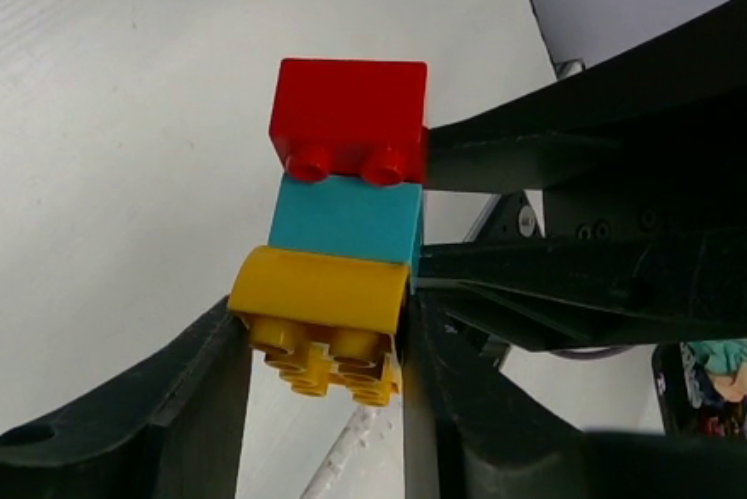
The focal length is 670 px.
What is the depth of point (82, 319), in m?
0.324
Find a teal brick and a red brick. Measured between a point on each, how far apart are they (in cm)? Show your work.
Teal brick: at (344, 222), depth ≈ 14.2 cm
Red brick: at (349, 120), depth ≈ 13.8 cm
Difference in the image plane ≈ 2.1 cm
Depth difference = 14.2 - 13.8 = 0.4 cm
Distance = sqrt(difference in the image plane^2 + depth difference^2) = sqrt(2.1^2 + 0.4^2) = 2.1 cm
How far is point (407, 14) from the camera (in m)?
0.504
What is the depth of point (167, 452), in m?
0.080
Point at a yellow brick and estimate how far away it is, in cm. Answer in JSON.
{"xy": [320, 310], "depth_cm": 12.1}
